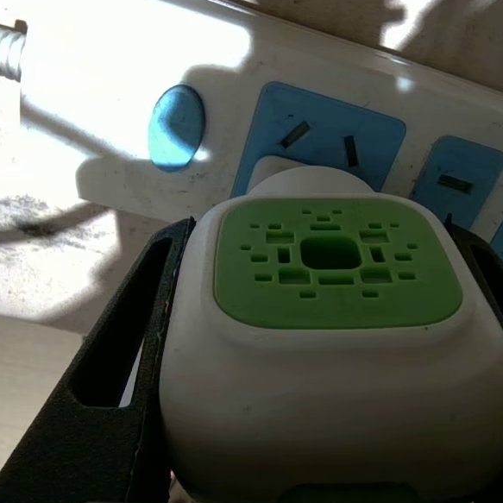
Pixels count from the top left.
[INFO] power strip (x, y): x=130, y=46
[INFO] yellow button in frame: No
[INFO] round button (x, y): x=175, y=116
